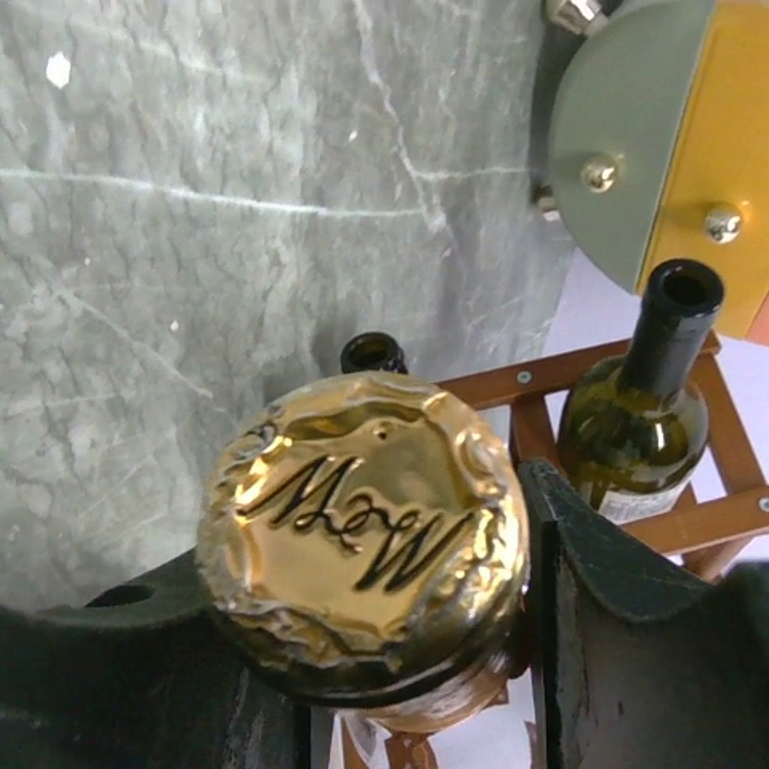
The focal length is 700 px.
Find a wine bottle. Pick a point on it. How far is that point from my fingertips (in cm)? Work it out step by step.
Where the fingertips would meet: pixel (442, 468), depth ≈ 14.9 cm
Wine bottle: pixel (633, 417), depth ≈ 33.5 cm
Forward = object depth - fingertip depth = 33.5 - 14.9 = 18.6 cm
Right of the fingertips ≈ 8.5 cm
Down from the fingertips ≈ -0.1 cm
Straight-line distance = sqrt(forward^2 + right^2 + down^2) = sqrt(18.6^2 + 8.5^2 + (-0.1)^2) = 20.5 cm
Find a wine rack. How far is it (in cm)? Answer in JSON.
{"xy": [704, 532], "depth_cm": 36.4}
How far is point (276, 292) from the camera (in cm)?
29.7
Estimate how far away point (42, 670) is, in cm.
4.5
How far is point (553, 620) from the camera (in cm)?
9.4
